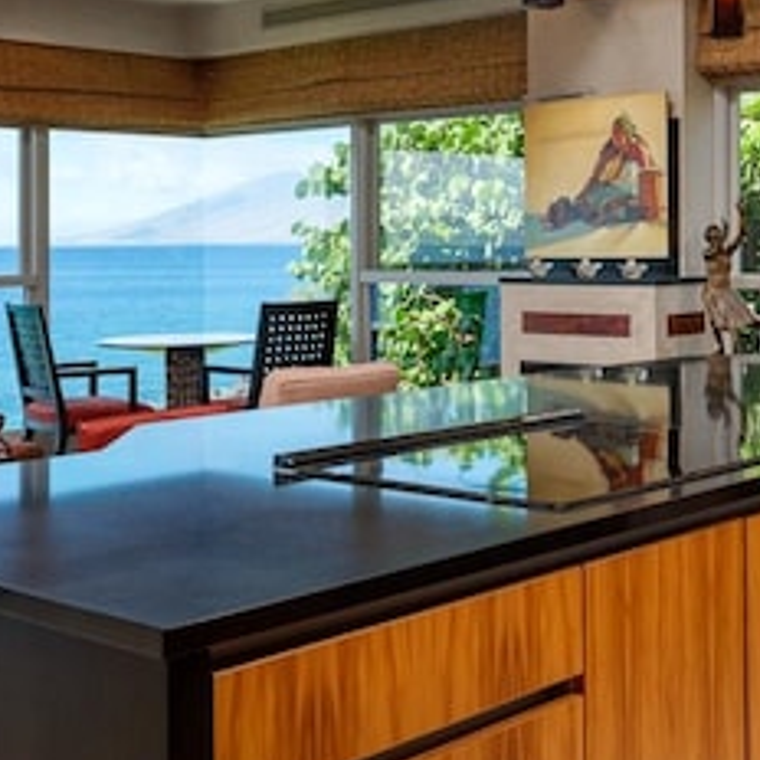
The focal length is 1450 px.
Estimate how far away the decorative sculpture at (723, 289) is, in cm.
433.8
